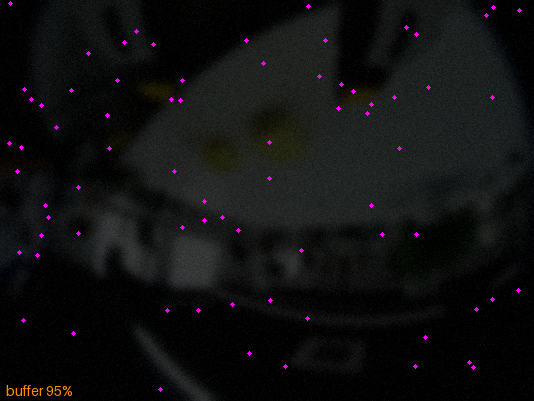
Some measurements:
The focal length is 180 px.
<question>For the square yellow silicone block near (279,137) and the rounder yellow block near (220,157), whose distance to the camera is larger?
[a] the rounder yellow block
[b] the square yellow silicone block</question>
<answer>a</answer>
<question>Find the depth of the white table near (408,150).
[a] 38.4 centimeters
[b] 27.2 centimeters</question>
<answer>b</answer>
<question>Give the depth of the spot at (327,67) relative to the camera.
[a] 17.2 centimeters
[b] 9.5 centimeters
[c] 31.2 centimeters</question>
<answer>a</answer>
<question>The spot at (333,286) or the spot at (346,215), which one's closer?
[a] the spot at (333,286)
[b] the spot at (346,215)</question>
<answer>b</answer>
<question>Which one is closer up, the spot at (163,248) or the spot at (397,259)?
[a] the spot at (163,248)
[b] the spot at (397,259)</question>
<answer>b</answer>
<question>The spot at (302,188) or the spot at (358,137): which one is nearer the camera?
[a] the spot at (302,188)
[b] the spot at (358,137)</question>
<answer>b</answer>
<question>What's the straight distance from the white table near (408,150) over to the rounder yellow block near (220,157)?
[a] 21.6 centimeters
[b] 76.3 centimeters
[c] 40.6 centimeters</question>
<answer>c</answer>
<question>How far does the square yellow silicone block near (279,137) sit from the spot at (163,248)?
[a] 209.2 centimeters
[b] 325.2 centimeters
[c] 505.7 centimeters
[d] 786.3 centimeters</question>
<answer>c</answer>
